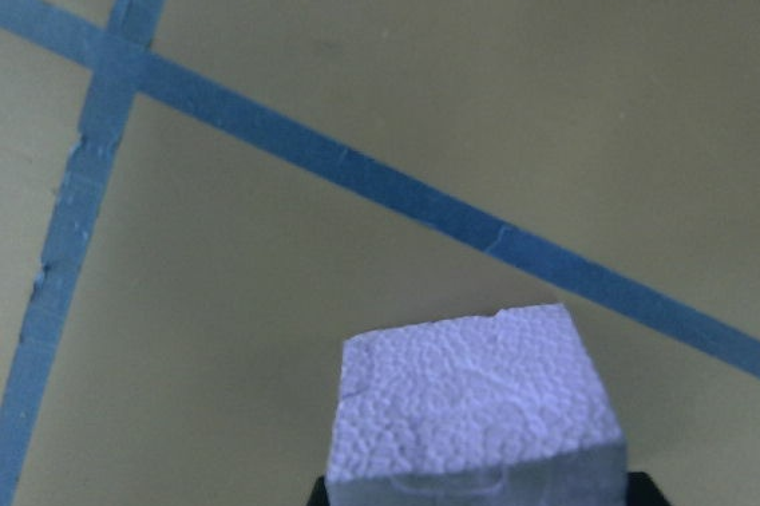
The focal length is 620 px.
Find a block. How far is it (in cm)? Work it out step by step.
Pixel: (474, 446)
Endpoints: (327, 466), (625, 450)
Span in the image = √((625 − 327)² + (466 − 450)²) = 298 px
Physical span ≈ 5.7 cm
Distance = focal length × physical span / span in the image = 620 × 5.7 / 298 = 11.9 cm
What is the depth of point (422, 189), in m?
0.154
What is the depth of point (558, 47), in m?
0.142
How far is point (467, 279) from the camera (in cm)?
16.4
